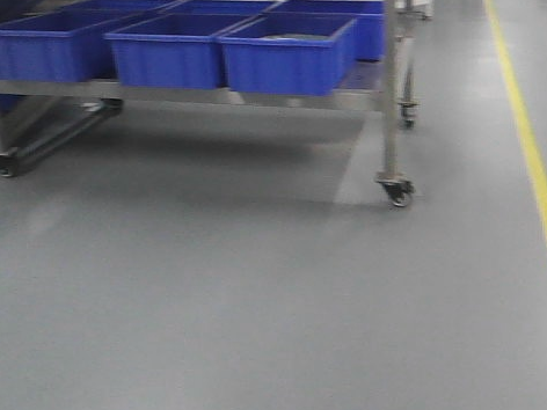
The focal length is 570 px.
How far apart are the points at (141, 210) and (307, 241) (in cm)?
61.9
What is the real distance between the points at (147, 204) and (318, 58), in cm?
80.7
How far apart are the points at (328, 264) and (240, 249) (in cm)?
27.3
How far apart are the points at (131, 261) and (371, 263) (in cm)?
70.1
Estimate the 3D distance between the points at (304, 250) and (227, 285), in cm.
26.0
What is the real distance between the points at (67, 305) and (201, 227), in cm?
44.2
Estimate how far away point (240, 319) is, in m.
1.44
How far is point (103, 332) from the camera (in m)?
1.40
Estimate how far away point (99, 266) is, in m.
1.63
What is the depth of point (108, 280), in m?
1.58
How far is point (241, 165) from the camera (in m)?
2.27
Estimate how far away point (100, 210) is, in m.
1.93
